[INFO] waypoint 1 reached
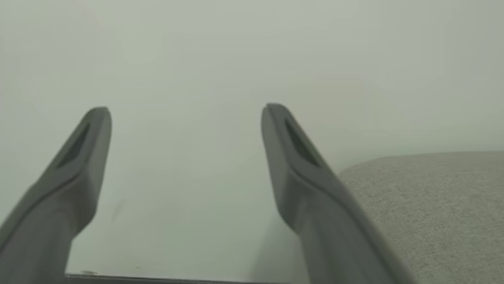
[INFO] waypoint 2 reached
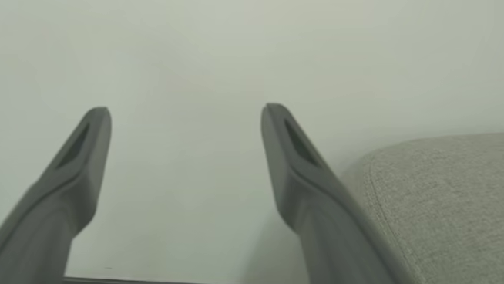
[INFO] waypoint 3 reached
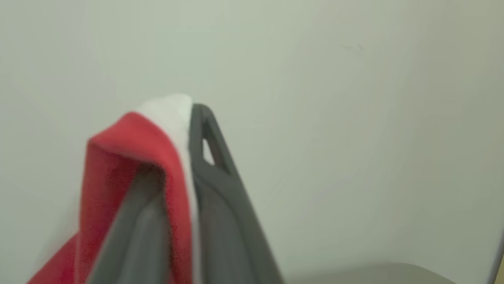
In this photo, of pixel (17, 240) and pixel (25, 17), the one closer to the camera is pixel (25, 17).
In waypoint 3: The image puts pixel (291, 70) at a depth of 57.7 centimeters.
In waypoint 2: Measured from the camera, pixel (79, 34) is 31.9 centimeters away.
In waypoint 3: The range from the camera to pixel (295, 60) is 57.4 centimeters.
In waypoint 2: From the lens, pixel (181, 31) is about 32.7 centimeters away.
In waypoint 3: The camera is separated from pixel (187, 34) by 49.8 centimeters.
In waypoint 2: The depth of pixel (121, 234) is 47.1 centimeters.
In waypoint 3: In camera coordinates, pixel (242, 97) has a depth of 55.5 centimeters.
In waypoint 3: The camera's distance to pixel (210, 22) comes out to 50.6 centimeters.
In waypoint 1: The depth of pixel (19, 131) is 46.6 centimeters.
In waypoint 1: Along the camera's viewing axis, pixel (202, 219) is 56.2 centimeters out.
